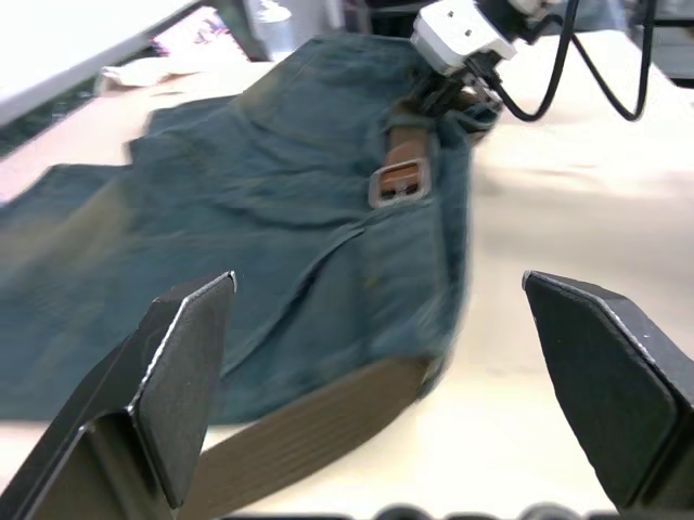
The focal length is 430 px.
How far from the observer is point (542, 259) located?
285 millimetres

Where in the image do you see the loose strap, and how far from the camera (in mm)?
(316, 434), 205 mm

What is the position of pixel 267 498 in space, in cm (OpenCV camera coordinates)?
(-3.7, 11.5, 20.1)

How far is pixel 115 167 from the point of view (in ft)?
1.448

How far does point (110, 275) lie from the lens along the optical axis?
0.318 m

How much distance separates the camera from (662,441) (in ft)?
0.197

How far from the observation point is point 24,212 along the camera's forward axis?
1.287 feet

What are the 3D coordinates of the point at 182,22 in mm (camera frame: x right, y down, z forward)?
(-330, -473, 871)

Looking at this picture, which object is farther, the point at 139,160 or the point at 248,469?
the point at 139,160

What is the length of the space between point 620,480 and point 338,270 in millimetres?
217

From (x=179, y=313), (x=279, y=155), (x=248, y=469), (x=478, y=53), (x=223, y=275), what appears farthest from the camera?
(x=279, y=155)

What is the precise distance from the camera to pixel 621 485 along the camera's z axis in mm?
68

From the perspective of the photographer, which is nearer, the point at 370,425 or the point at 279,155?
the point at 370,425

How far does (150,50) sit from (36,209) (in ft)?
1.794

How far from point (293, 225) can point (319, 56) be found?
11.61 inches

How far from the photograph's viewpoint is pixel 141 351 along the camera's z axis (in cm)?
6.5

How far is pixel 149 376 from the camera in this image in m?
0.061

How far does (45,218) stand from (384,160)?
1.007ft
